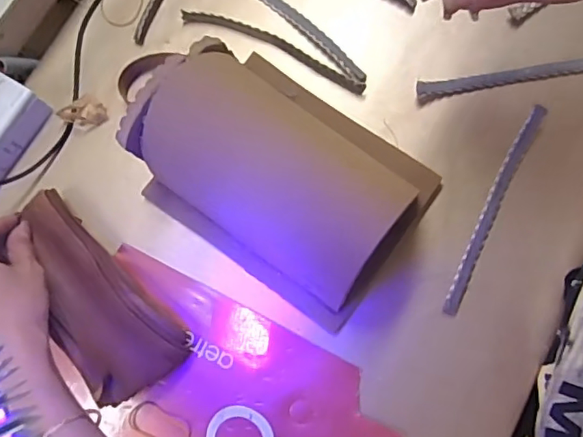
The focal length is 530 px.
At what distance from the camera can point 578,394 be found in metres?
0.270

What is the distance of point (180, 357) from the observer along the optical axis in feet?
1.392

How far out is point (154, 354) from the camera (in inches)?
16.37

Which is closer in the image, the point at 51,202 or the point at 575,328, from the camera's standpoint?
the point at 575,328

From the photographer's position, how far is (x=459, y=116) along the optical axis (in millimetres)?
470

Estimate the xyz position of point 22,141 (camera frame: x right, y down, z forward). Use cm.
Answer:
(-24.5, -7.1, 48.7)

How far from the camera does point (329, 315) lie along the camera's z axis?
43.5 centimetres

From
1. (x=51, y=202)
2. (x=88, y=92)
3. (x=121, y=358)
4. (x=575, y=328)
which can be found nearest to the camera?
(x=575, y=328)

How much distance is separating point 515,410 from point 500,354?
0.043m

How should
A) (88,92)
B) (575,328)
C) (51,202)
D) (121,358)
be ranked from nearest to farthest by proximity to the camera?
(575,328) → (121,358) → (51,202) → (88,92)

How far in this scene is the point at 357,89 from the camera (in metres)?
0.473

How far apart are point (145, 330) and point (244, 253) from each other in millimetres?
100

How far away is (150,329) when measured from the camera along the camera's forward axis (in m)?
0.419

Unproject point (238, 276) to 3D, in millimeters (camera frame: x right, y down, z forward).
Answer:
(-46, 50, 457)

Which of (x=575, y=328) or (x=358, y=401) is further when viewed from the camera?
(x=358, y=401)

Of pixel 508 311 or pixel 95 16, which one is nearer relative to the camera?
pixel 508 311

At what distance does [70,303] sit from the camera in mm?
417

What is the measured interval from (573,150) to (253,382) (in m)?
0.346

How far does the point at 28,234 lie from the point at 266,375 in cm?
22.6

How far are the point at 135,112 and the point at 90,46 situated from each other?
0.600 ft

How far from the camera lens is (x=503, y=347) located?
42.3 centimetres

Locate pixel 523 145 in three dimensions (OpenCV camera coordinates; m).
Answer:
(0.198, -0.063, 0.446)

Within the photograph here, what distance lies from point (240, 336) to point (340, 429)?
0.361 feet
